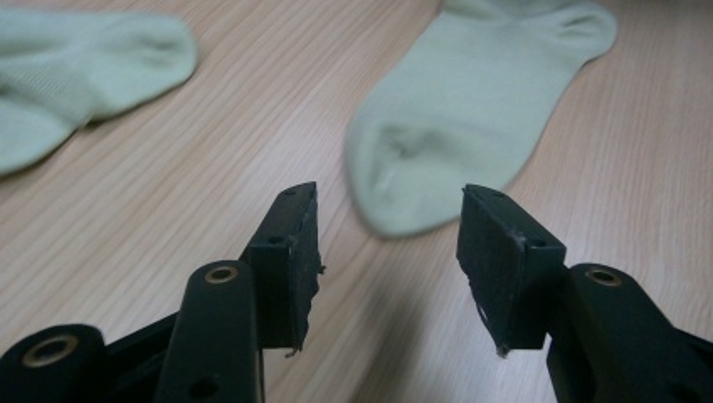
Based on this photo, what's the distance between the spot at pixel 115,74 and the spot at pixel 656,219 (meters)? roughly 0.252 meters
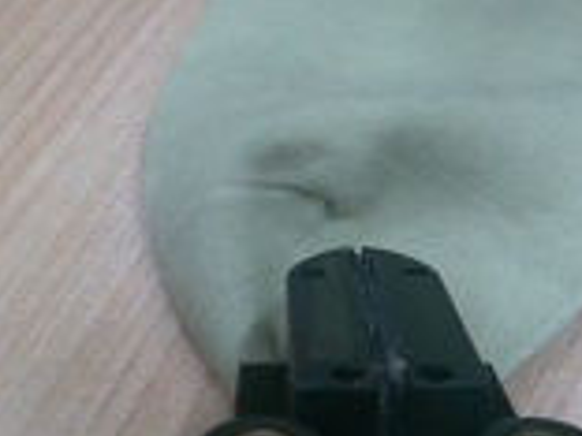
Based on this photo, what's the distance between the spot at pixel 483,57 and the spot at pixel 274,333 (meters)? roughly 0.060 meters
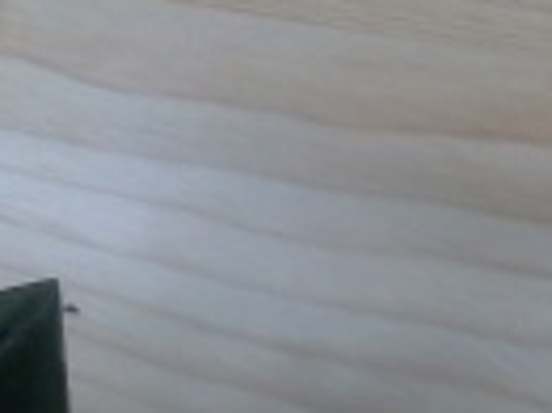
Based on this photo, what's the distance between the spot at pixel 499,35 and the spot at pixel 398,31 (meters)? roughly 0.017 meters
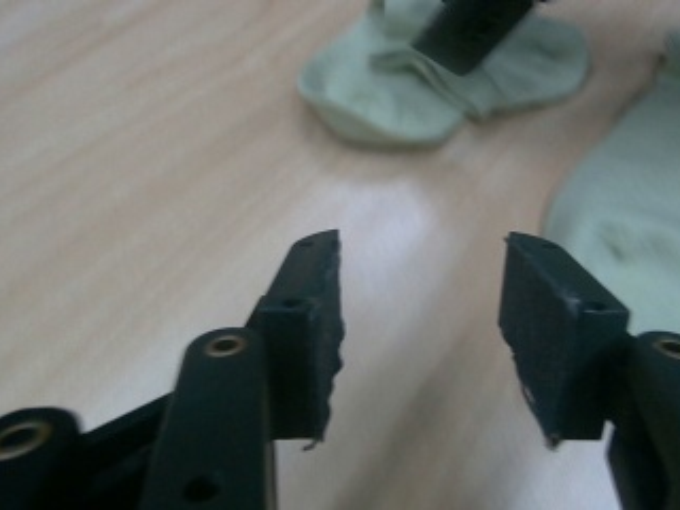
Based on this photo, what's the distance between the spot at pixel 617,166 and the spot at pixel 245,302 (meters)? roughly 0.155 meters
